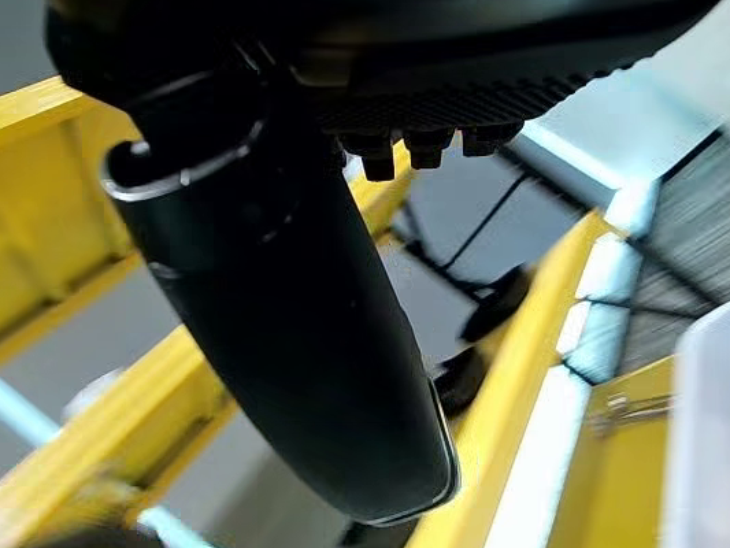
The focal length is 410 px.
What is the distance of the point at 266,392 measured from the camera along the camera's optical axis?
65 mm

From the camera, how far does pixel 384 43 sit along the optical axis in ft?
0.155

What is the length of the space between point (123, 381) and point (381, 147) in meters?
0.435

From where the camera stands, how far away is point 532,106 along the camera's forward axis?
59mm

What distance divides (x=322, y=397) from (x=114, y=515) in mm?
521

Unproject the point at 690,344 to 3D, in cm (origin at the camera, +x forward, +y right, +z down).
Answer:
(44.3, 36.6, 7.8)

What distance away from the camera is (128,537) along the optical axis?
7.11 inches

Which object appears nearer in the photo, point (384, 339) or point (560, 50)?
point (560, 50)

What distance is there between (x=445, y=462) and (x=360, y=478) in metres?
0.019

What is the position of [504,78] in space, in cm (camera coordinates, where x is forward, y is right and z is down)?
(5.2, 1.8, -2.5)

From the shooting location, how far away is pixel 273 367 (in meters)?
0.062

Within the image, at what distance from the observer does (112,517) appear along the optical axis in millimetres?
451

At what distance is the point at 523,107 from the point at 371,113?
0.022m

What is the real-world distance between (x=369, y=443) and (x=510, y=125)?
6.2 centimetres

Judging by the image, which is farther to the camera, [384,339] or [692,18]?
[384,339]

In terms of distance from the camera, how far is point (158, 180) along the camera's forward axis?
52 mm

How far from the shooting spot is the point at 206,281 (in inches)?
2.18

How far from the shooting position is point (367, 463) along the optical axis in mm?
74

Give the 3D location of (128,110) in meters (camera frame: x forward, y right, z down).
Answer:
(0.050, -0.027, -0.019)
